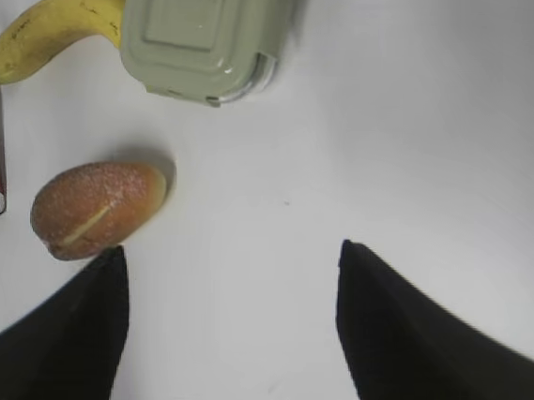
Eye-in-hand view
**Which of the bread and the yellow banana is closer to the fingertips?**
The bread.

